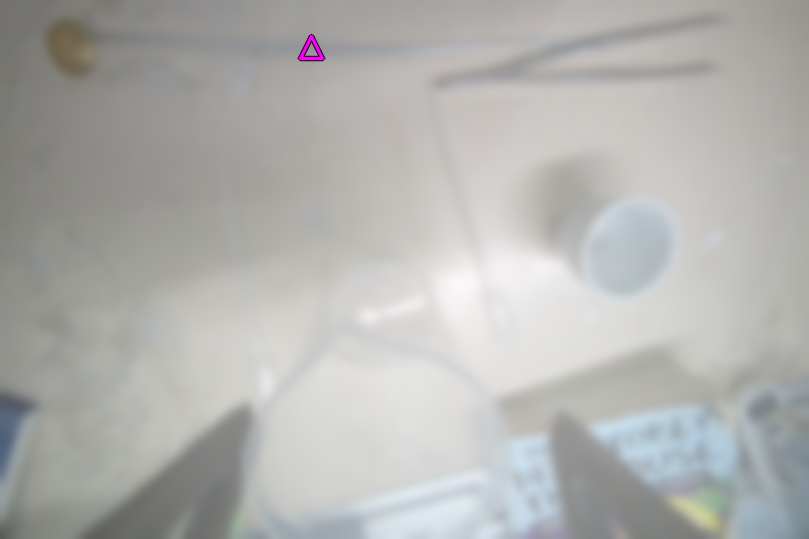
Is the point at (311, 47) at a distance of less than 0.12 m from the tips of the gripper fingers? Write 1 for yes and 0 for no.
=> 0
